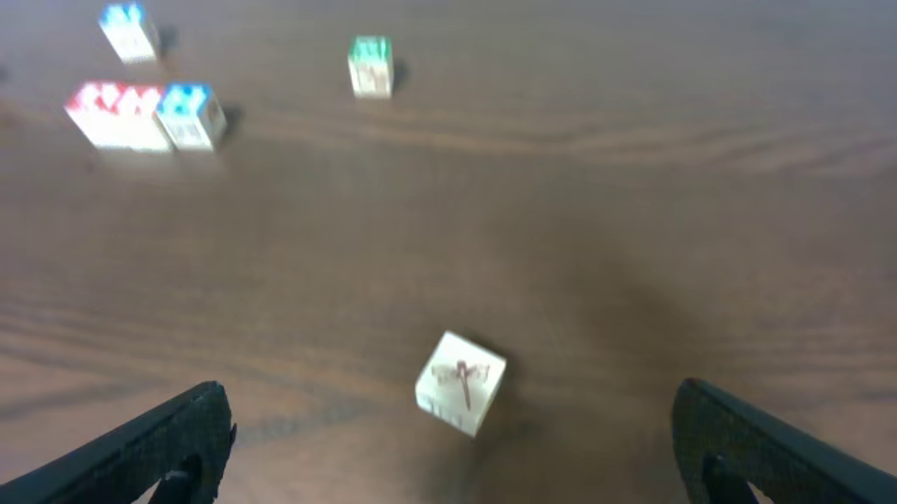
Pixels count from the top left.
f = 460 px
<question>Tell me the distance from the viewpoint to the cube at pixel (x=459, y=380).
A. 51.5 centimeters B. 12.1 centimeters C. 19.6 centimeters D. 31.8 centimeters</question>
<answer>C</answer>
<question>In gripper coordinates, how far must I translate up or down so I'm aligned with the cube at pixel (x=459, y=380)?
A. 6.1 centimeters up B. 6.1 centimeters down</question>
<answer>B</answer>
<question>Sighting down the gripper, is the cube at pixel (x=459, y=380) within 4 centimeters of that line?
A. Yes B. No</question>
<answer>B</answer>
